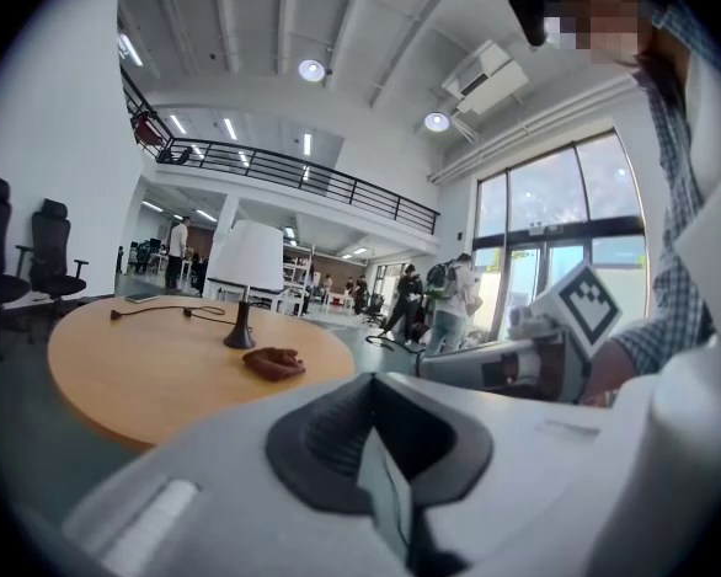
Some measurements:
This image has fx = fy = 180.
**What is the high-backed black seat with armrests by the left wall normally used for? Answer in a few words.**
Sitting on

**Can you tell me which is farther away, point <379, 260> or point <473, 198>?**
Point <379, 260>.

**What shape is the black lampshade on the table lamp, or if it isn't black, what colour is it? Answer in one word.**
White

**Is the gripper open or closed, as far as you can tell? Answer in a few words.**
Can't tell for sure

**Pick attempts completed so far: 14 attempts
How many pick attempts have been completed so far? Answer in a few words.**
14 attempts

